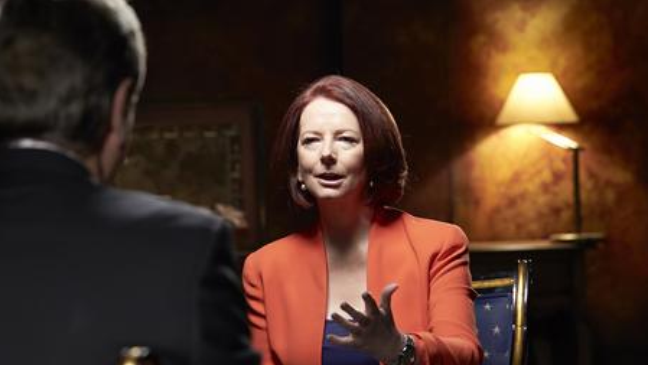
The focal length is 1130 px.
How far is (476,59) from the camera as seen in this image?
5.60m

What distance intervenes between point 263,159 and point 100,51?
413 centimetres

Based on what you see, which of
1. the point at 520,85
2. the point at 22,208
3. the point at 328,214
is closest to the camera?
the point at 22,208

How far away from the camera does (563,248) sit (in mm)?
5031

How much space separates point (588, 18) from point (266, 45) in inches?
62.9

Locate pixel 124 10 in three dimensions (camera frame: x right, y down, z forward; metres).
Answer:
(-0.25, -0.22, 1.44)

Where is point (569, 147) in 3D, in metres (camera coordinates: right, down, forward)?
(1.10, -0.16, 5.15)

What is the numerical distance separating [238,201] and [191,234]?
4.18m

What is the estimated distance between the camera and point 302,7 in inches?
226

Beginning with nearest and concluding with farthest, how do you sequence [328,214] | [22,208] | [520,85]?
[22,208], [328,214], [520,85]

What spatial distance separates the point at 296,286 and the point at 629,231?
133 inches

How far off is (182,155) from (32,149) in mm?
4084

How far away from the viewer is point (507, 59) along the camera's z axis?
18.4 ft

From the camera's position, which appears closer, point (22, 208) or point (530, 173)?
point (22, 208)

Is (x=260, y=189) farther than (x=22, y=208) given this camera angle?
Yes

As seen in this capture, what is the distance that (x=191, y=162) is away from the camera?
548 centimetres

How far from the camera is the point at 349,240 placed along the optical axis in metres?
2.77

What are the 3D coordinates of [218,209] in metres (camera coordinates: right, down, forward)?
(-0.51, 0.13, 5.47)

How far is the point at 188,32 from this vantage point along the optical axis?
18.4 ft

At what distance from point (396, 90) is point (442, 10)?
0.46 metres

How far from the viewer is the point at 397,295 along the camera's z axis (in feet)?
8.66

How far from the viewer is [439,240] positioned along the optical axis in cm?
268

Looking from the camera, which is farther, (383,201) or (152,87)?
(152,87)
